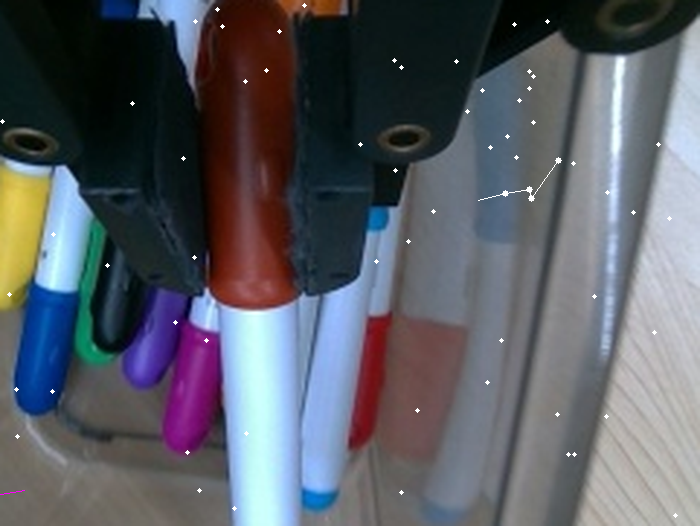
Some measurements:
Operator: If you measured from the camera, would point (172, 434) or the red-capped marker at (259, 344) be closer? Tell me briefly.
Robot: The red-capped marker at (259, 344).
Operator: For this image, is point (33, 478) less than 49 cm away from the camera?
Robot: yes
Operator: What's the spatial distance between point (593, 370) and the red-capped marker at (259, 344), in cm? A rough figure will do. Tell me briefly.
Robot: Roughly 5 cm in a straight line.
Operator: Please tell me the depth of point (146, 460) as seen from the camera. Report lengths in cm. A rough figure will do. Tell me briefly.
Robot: Around 22 cm.
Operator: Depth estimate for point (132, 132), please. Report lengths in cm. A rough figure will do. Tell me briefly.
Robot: It's 7 cm away.
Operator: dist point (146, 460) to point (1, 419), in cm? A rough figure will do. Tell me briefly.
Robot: Approximately 5 cm.
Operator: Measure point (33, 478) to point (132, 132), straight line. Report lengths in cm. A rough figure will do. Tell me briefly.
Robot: It comes to 19 cm.
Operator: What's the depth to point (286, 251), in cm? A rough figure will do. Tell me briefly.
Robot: Maybe 10 cm.
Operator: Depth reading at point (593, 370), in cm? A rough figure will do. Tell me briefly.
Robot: Close to 8 cm.
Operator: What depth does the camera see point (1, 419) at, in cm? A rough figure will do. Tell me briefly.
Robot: Maybe 21 cm.
